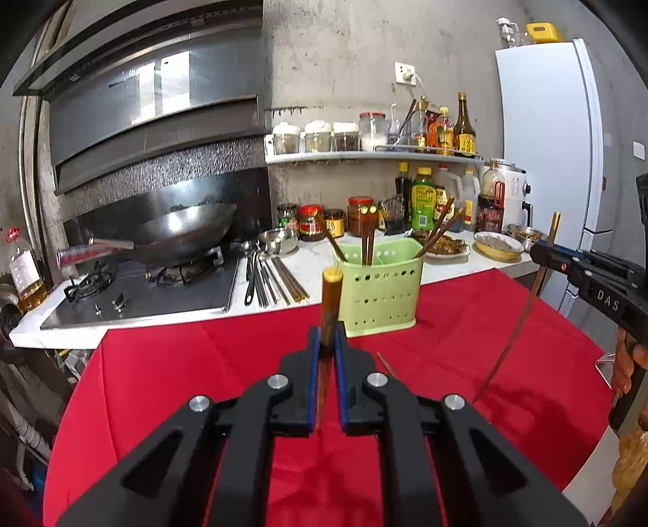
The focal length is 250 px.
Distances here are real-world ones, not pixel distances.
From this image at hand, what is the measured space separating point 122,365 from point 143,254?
248 millimetres

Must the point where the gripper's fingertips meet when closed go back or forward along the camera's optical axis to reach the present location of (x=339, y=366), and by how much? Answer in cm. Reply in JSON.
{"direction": "back", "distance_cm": 4.1}

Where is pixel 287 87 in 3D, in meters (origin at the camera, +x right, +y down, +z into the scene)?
(-0.118, -0.605, 0.646)

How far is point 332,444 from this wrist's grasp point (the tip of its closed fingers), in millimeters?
189

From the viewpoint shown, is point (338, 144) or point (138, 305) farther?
point (338, 144)

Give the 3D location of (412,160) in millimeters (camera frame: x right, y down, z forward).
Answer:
(331, -416, 817)

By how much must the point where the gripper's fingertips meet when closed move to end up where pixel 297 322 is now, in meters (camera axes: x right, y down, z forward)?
(-0.047, 0.053, 0.309)

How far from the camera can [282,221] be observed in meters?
0.791

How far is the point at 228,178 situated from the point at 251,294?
1.442 feet

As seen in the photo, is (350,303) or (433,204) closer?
(350,303)

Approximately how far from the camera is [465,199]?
0.843 m

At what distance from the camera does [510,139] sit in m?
0.800

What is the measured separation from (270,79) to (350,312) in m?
0.761

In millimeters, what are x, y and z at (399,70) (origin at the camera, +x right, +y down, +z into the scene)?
(281, -749, 667)

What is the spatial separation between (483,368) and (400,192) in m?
0.698

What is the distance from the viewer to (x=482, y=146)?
2.824ft

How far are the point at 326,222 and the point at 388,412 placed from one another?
0.795 meters

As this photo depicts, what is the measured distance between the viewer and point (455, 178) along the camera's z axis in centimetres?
81.0

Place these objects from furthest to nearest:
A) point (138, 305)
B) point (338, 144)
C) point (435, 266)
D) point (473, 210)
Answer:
point (473, 210), point (338, 144), point (435, 266), point (138, 305)

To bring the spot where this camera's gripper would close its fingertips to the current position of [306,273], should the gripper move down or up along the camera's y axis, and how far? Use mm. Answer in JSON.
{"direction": "up", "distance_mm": 35}

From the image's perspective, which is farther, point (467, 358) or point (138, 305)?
point (138, 305)

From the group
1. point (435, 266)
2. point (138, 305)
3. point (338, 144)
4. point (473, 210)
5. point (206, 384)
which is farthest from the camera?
point (473, 210)

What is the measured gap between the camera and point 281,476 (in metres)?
0.196

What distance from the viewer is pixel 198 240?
0.511m

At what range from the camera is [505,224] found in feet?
2.564

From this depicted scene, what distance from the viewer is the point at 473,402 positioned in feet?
0.833

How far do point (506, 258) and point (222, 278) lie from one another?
810 millimetres
